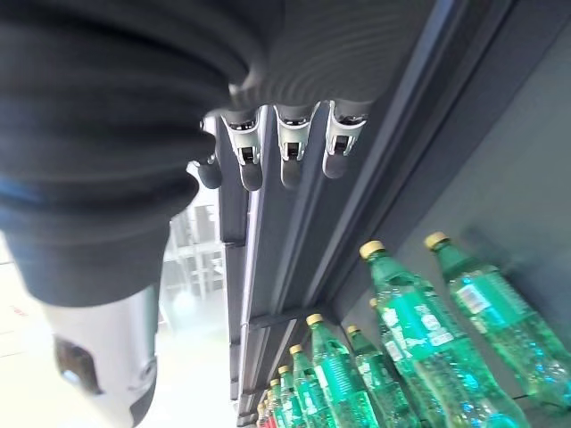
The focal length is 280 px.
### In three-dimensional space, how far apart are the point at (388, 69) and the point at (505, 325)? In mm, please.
About 309 mm, straight-line.

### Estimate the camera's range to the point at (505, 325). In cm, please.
I'd say 27.3 cm.

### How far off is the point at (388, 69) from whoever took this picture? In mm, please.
78 mm or so.

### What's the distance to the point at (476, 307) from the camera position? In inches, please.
Looks like 11.7 in.

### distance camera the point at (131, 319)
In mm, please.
About 65 mm.

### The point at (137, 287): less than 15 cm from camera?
Yes

